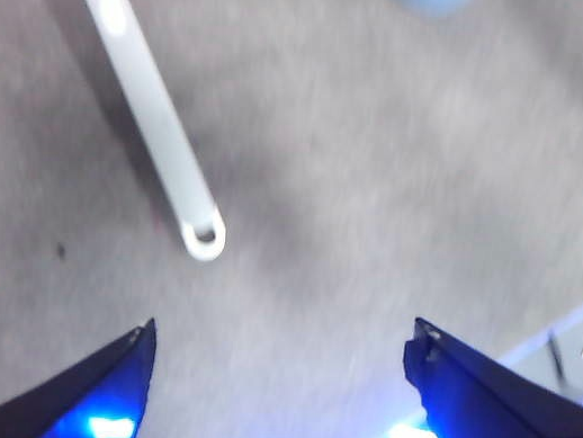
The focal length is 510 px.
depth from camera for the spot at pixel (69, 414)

2.7 inches

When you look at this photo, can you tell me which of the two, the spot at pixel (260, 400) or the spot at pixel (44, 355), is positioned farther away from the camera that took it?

the spot at pixel (44, 355)

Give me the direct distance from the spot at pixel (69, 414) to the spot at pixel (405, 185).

9.3 inches

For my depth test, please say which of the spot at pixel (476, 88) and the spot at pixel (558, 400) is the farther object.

the spot at pixel (476, 88)

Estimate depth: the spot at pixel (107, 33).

9.6 inches

